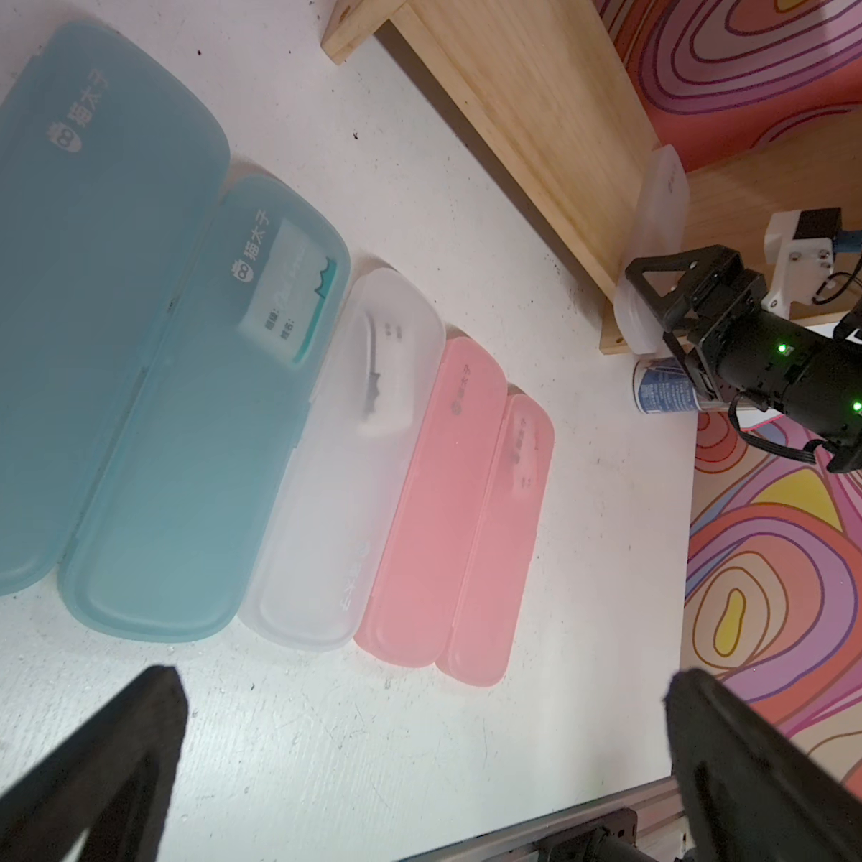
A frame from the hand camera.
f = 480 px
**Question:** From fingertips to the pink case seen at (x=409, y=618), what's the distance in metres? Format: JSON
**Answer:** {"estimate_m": 0.23}

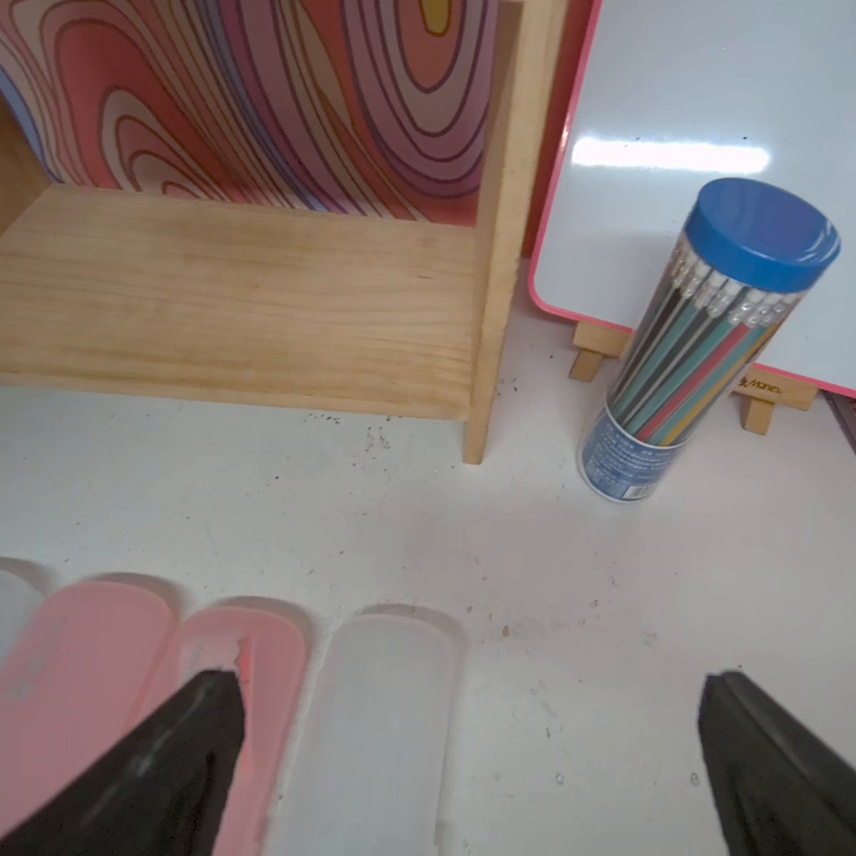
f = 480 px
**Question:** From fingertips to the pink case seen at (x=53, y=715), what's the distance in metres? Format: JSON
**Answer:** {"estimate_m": 0.29}

